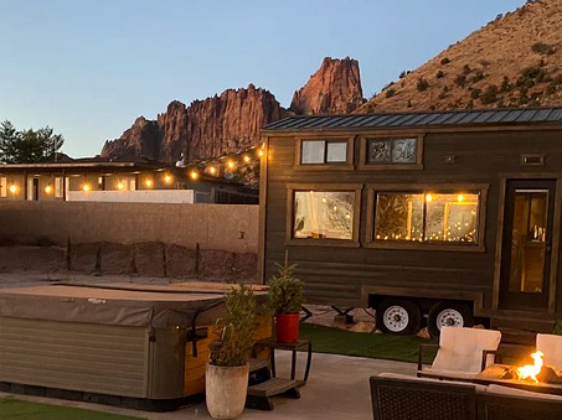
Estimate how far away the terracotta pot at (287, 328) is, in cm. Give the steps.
Endpoints: (287, 313), (287, 344)
True size ≈ 33.9 cm
Apparent size = 344 − 313 = 31 px
Focal length ≈ 710 px
Depth = focal length × true size ÷ apparent size = 710 × 33.9 ÷ 31 = 776.4 cm
